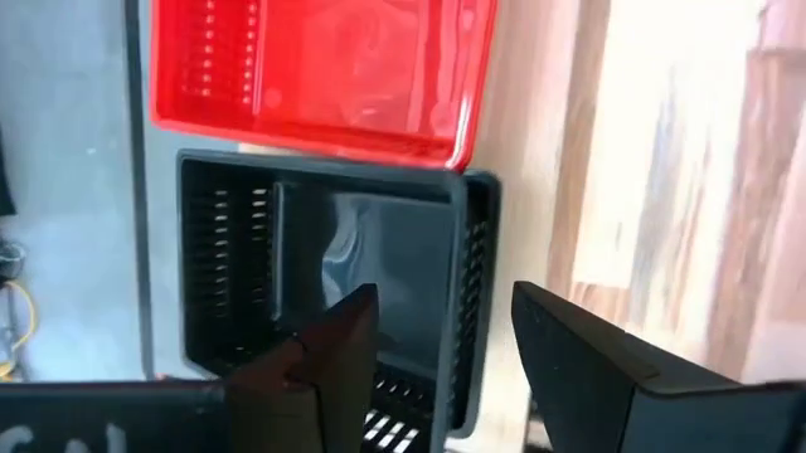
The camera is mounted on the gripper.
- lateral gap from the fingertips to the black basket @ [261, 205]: Left: 95 millimeters
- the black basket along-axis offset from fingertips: 131 millimeters
